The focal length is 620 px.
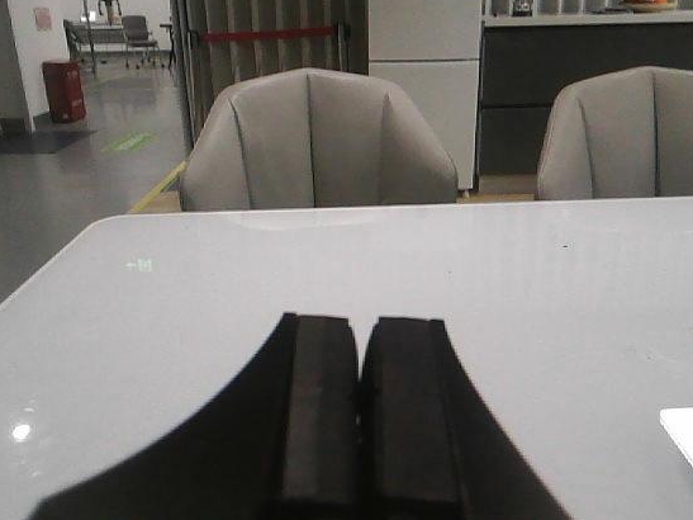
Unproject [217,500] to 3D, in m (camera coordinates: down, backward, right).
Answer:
(0.025, -0.068, -0.014)

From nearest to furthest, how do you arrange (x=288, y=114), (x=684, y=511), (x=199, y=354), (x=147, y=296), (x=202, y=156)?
1. (x=684, y=511)
2. (x=199, y=354)
3. (x=147, y=296)
4. (x=202, y=156)
5. (x=288, y=114)

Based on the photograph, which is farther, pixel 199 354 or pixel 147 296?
pixel 147 296

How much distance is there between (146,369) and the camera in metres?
0.535

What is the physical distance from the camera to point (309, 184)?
1230mm

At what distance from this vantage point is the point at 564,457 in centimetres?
41.4

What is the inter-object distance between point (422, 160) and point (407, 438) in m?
1.076

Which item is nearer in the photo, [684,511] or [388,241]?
[684,511]

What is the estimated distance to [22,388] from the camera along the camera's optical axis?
517 mm

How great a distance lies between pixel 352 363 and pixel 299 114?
1.156 meters

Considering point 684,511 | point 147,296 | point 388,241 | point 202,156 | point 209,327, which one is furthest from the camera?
point 202,156

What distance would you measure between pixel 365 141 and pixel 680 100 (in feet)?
1.885

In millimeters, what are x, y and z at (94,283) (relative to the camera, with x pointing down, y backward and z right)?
(25, -707, -281)

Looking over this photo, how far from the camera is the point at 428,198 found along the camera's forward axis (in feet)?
3.718

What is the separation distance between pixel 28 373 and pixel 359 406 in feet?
1.722

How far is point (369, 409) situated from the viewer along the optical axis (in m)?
0.090

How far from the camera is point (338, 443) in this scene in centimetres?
8.3

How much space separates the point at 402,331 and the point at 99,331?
552 mm

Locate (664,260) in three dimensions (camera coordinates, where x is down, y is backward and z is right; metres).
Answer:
(0.001, -0.704, 0.362)

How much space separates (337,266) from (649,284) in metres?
0.336

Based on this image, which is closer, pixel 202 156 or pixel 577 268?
pixel 577 268

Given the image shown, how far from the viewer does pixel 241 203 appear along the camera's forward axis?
116.4cm

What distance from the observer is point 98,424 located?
470mm
